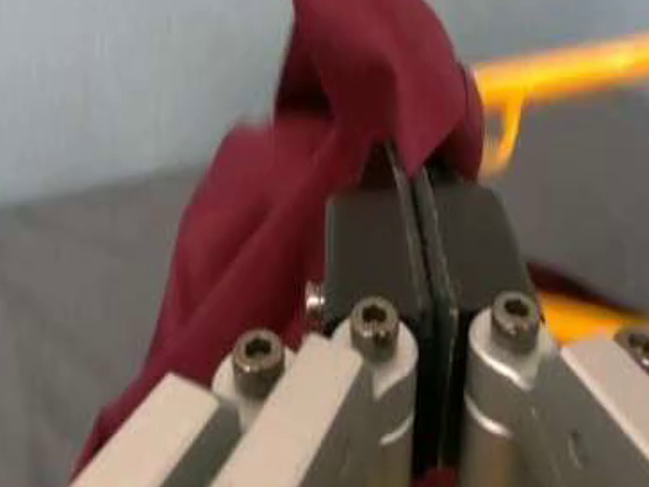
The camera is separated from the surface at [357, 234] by 11.3 cm.
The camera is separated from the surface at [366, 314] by 9.4 cm.
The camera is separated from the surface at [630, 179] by 58.9 cm.
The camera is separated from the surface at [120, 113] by 56.5 cm.
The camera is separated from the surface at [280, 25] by 54.1 cm.
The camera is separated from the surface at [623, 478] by 6.9 cm.
